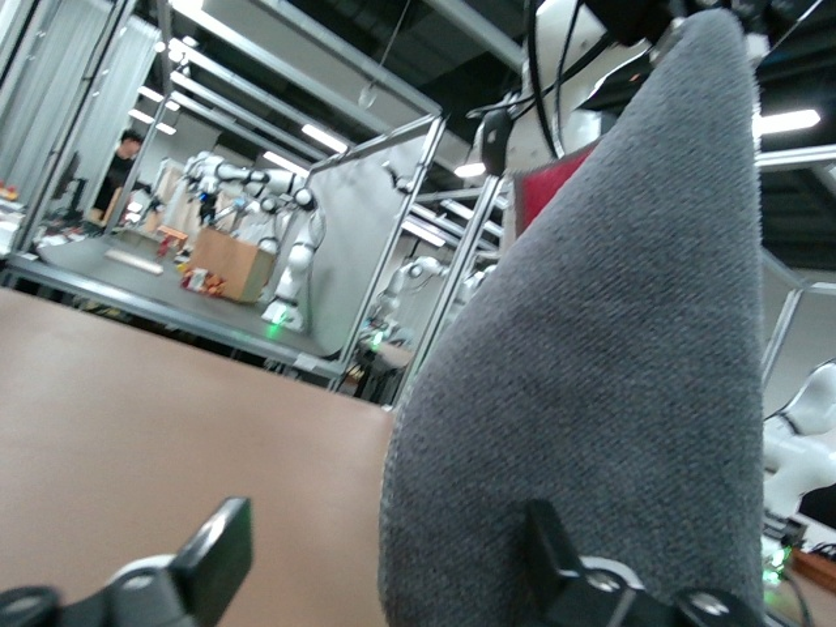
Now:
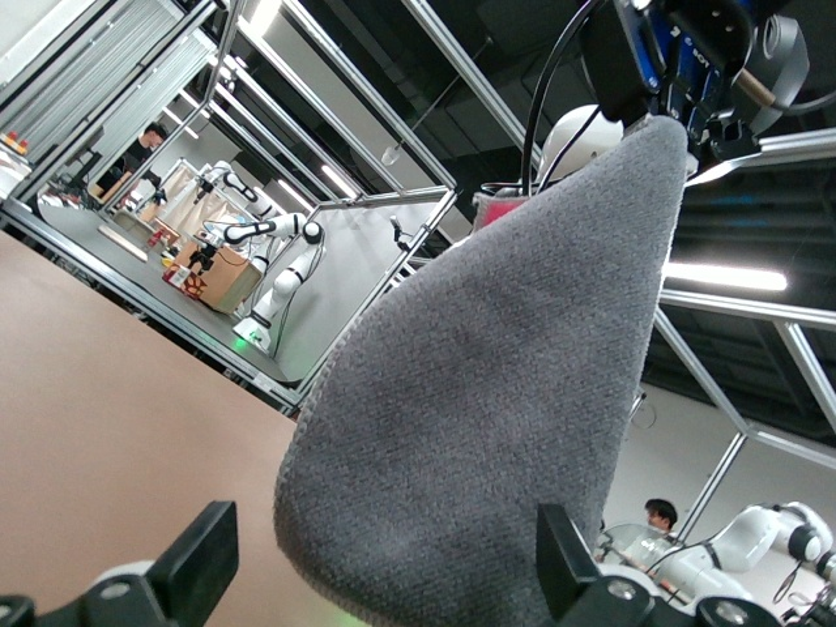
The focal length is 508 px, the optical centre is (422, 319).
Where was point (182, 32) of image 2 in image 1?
[117, 24]
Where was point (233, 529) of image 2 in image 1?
on the gripper
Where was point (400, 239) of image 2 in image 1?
[399, 184]
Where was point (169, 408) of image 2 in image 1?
[218, 424]
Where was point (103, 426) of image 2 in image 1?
[159, 467]
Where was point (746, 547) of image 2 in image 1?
[823, 408]
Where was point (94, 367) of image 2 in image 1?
[136, 406]
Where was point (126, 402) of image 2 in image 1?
[175, 433]
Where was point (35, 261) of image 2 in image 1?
[52, 313]
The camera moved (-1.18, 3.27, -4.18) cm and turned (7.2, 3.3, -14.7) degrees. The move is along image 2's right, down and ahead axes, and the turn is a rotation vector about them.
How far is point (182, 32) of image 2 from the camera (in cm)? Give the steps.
Match in image 1: (117, 24)
Lens distortion: small
With the camera's turn undone = (117, 24) rotated by (-7.2, -3.3, 14.7) degrees = (175, 29)
Disparity in x = 175 - 182 = -7 px, too small to triangulate
Depth by eye ≈ 179.4 cm
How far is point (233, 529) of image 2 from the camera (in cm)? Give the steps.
Match in image 1: it moves with the camera, so can't triangulate
Depth by eye ≈ 14.8 cm
